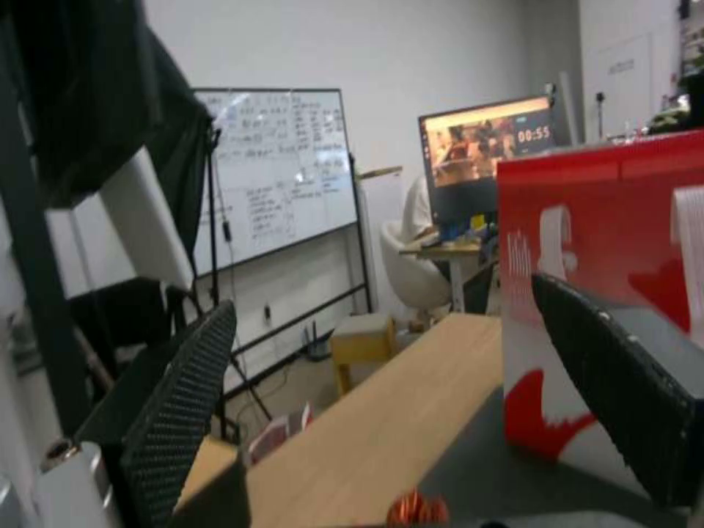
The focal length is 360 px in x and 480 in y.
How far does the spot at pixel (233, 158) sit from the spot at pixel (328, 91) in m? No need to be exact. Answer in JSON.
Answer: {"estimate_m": 1.0}
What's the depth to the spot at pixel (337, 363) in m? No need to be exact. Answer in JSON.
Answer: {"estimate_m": 2.1}
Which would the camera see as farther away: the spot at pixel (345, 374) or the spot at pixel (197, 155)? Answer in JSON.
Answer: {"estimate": "spot at pixel (345, 374)"}
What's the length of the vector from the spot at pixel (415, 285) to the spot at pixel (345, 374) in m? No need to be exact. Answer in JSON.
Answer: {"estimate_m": 0.6}
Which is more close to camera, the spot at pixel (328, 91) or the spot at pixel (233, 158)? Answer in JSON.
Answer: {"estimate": "spot at pixel (233, 158)"}
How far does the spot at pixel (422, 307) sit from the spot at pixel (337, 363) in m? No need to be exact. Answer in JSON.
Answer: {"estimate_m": 0.7}
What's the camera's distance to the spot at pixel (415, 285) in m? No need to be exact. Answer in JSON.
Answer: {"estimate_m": 2.3}
